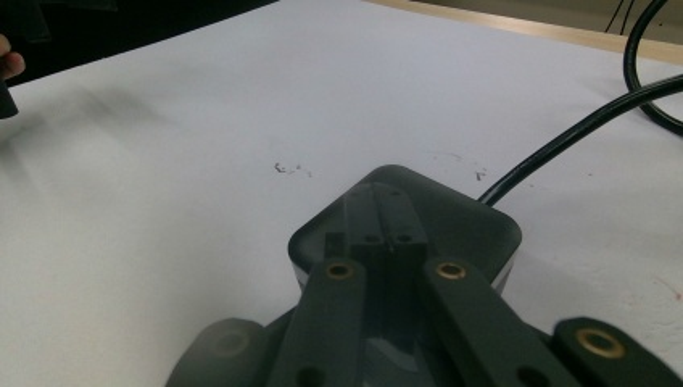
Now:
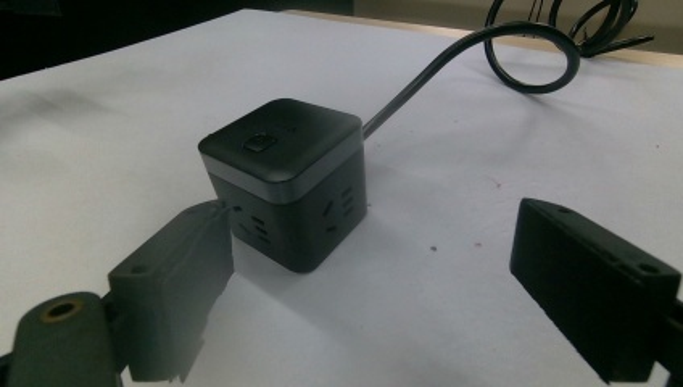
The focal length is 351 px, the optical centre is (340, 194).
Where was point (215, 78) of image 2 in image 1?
[278, 83]
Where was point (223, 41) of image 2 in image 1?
[284, 32]
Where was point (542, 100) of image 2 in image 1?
out of view
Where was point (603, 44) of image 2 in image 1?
out of view
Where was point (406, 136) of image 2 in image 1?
[526, 192]
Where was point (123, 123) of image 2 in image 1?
[179, 139]
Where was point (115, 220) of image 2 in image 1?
[173, 284]
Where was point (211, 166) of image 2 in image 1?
[307, 279]
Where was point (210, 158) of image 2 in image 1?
[307, 272]
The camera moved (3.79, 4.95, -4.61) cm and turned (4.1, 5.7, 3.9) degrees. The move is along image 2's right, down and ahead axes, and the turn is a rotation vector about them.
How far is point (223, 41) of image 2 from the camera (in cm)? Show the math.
Same point in image 1: (284, 32)
Lens distortion: small
Without the rotation = (284, 32) rotated by (-4.1, -5.7, -3.9) degrees = (240, 64)
Shift in y = 64 - 41 = 23 px
Pixels from centre = 64 - 194 = -130 px
Depth = (focal length × move down - pixels from centre × move ahead) / shift = (351 × 4.95 - (-130) × (-4.61)) / 23 = (1737.45 - 599.3) / 23 = 1138.15 / 23 = 49.5 cm
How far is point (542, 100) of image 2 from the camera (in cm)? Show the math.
Same point in image 1: out of view, so can't triangulate
Depth by eye ≈ 27.7 cm
